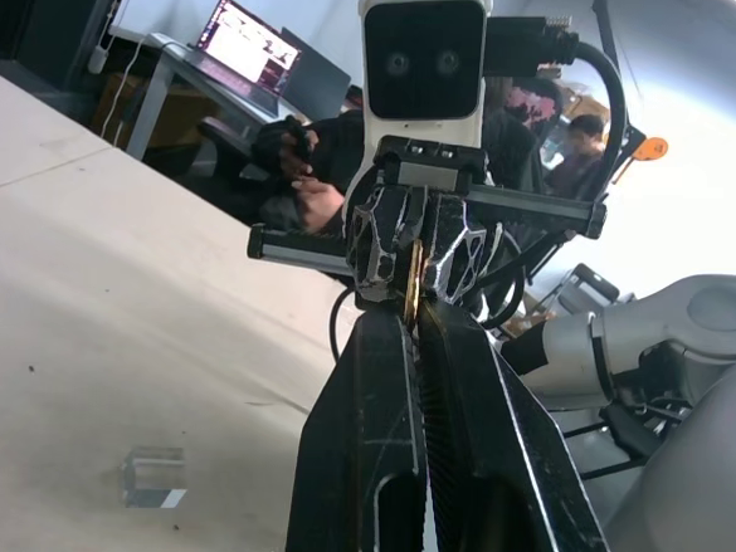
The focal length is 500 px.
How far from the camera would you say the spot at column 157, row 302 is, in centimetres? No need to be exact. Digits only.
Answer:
39
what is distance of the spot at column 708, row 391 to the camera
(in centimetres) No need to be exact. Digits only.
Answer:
28
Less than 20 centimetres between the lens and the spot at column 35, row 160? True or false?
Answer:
false
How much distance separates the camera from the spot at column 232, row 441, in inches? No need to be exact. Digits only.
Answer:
13
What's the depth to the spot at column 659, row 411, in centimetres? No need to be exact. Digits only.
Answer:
31
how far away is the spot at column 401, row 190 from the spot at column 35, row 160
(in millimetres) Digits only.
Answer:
453
